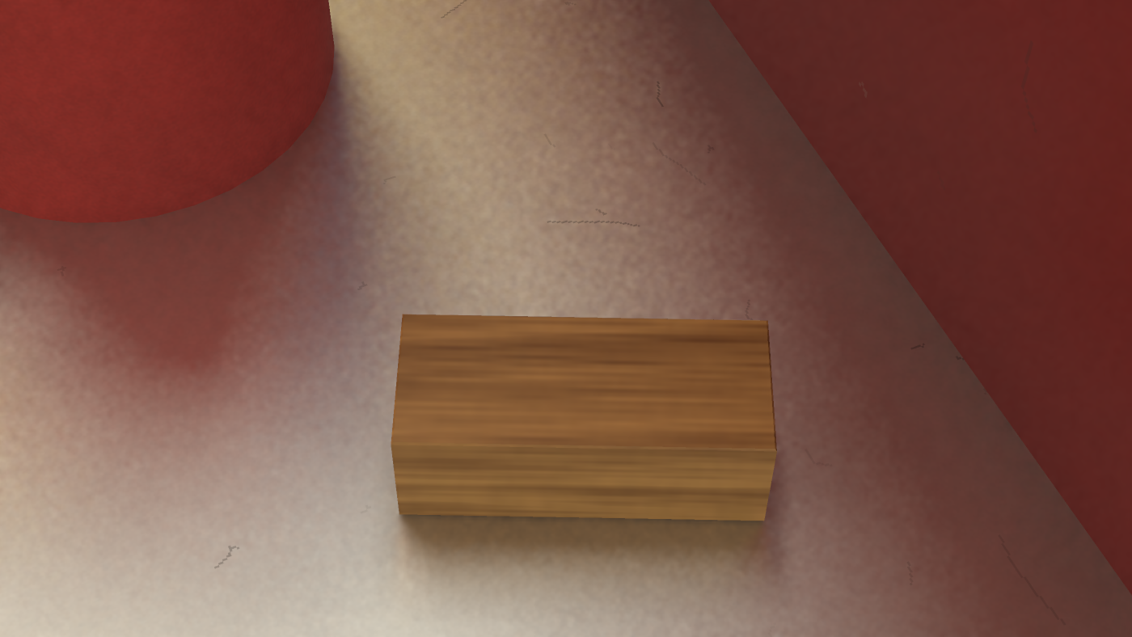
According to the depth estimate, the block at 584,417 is 287 millimeters from the camera.
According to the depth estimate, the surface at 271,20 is 326 millimeters from the camera.
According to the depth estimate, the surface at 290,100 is 344 millimeters from the camera.
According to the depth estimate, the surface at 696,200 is 344 millimeters from the camera.
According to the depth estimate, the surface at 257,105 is 336 millimeters from the camera.
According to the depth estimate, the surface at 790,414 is 314 millimeters from the camera.
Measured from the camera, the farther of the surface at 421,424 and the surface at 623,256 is the surface at 623,256.
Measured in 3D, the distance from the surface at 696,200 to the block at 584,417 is 72 millimeters.
